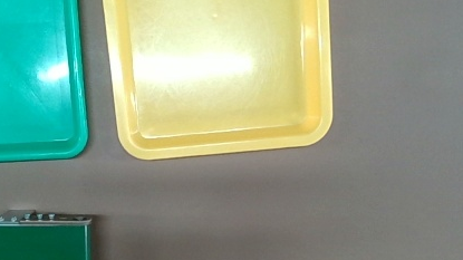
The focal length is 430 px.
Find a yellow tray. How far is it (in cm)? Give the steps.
Pixel: (215, 1)
Edges: (107, 35), (328, 27)
Span in pixels = √((328 - 107)² + (35 - 27)²) = 221 px
True span ≈ 26.4 cm
Depth = focal length · true span / span in pixels = 430 · 26.4 / 221 = 51.4 cm
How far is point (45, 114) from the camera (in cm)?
55.1
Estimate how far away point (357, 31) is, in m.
0.54
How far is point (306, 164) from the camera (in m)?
0.56
